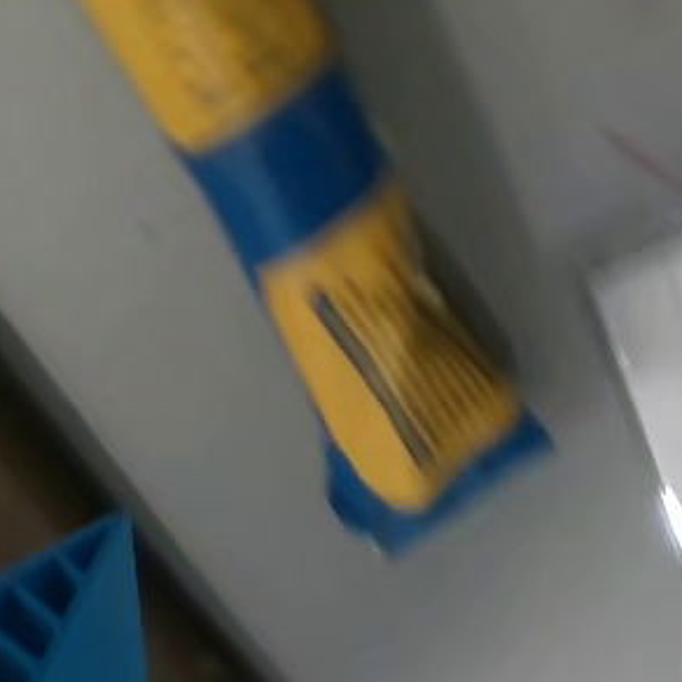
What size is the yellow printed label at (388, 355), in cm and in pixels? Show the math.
Physical size: about 4.8 cm
Endpoints: (322, 239), (456, 472)
Size in pixels = sqrt((456 - 322)^2 + (472 - 239)^2) = 269 px
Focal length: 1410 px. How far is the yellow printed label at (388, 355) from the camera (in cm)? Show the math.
Distance from the camera = focal length * physical size / size in pixels = 1410 * 4.8 / 269 = 25.2 cm
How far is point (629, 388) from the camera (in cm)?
27.3
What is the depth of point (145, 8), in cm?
21.4
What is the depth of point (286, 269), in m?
0.231
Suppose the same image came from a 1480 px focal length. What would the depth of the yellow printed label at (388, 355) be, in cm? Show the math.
Distance from the camera = focal length * physical size / size in pixels = 1480 * 4.8 / 269 = 26.4 cm
